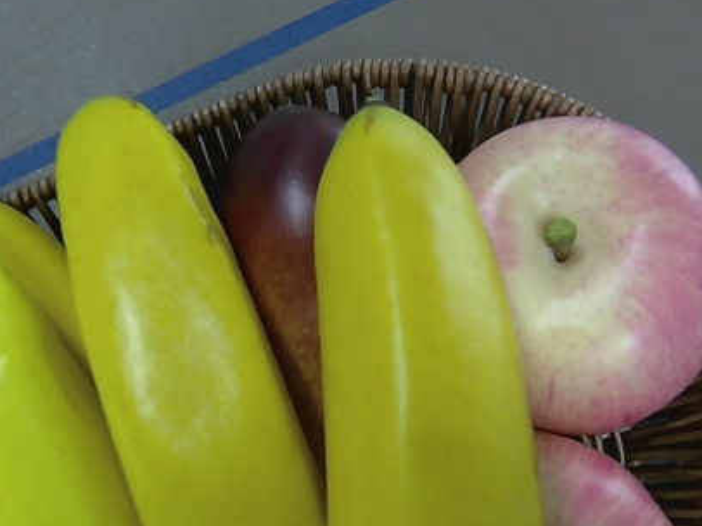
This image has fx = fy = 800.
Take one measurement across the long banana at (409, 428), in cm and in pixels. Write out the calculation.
True size ≈ 3.9 cm
Endpoints: (325, 426), (529, 433)
Apparent size = √((529 - 325)² + (433 - 426)²) = 204 px
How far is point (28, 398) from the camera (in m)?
0.179
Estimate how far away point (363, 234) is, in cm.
15.7
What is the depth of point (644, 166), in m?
0.195
